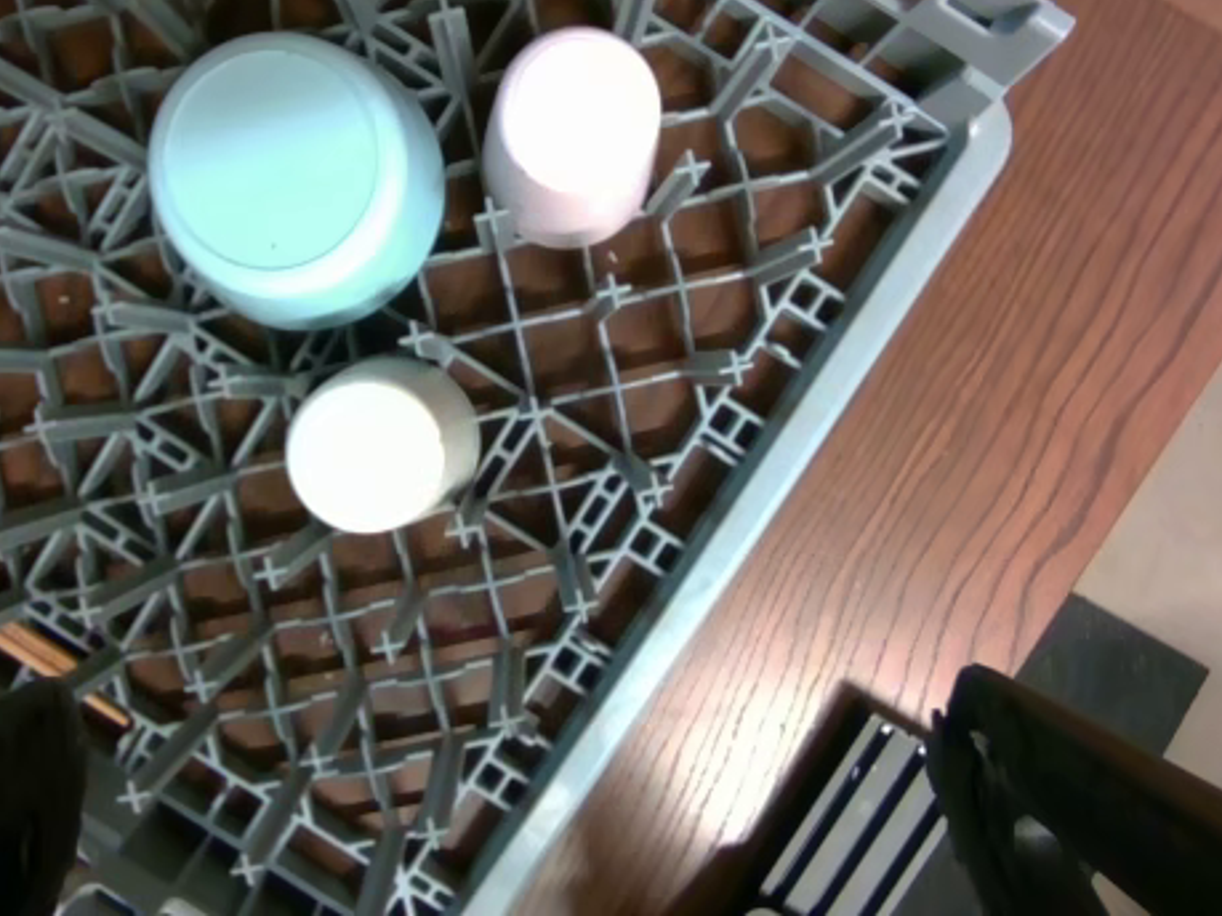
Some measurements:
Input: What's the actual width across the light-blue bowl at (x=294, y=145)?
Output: ~4.4 in
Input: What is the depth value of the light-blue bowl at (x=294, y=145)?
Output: ~12.5 in
